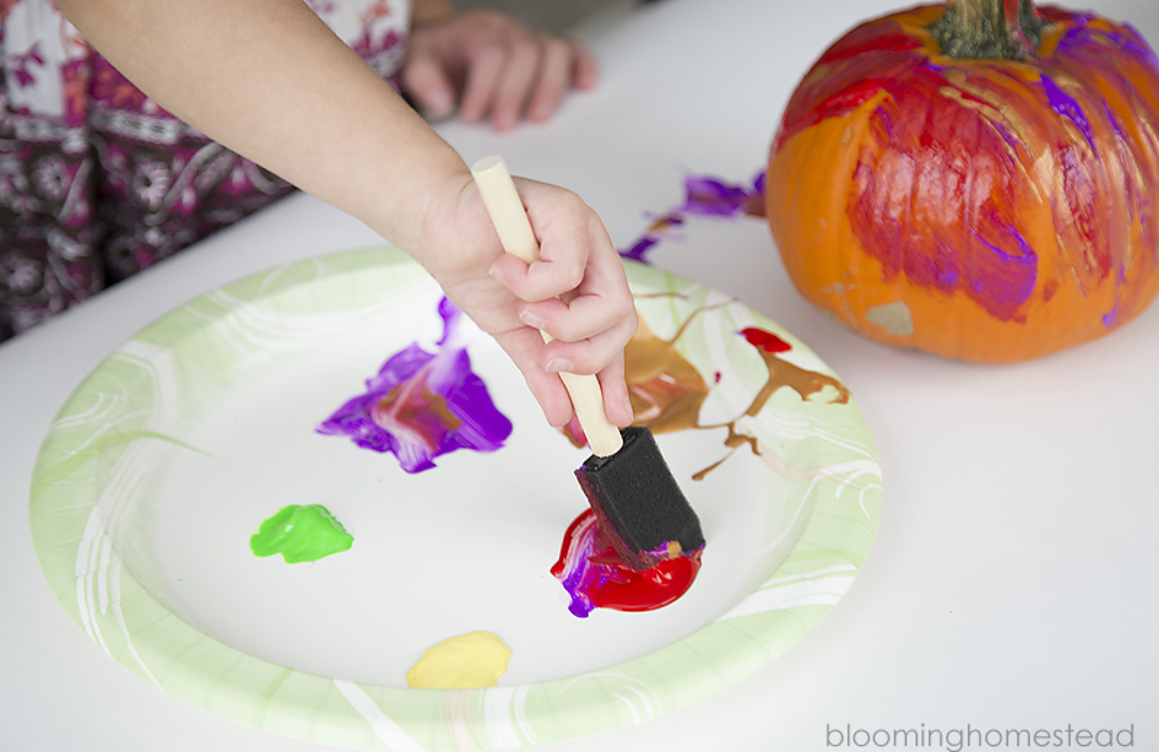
- Depth to the foam paint brush seen at (616,452), please.
A: 201 mm
B: 745 mm
C: 482 mm
D: 311 mm
- C: 482 mm
- Tell me the distance from the camera to the wooden brush handle seen at (529,252).
A: 803 mm
B: 465 mm
- B: 465 mm
- Depth of pixel (765,436) from the viewer?
A: 1125 mm
B: 529 mm
C: 5092 mm
D: 2393 mm
- B: 529 mm
- Along the viewing direction, how far away is the red paint blob seen at (614,574)?
A: 484 mm
B: 929 mm
C: 1784 mm
D: 3426 mm
- A: 484 mm
- What depth does the camera see pixel (536,446) at?
A: 544 mm
B: 358 mm
C: 155 mm
D: 236 mm
- A: 544 mm
- I need the actual distance from the wooden brush handle seen at (529,252) to the foam paint brush seen at (616,452), not the on-screen one.
A: 260 mm
B: 135 mm
C: 70 mm
- C: 70 mm
- Quick sanity check: pixel (683,407) more than 1200 mm out from the camera?
A: No
B: Yes
- A: No
- How far are pixel (765,436) and the red paint blob seen at (614,574) from each other?
A: 82 mm
B: 769 mm
C: 364 mm
D: 173 mm
- A: 82 mm
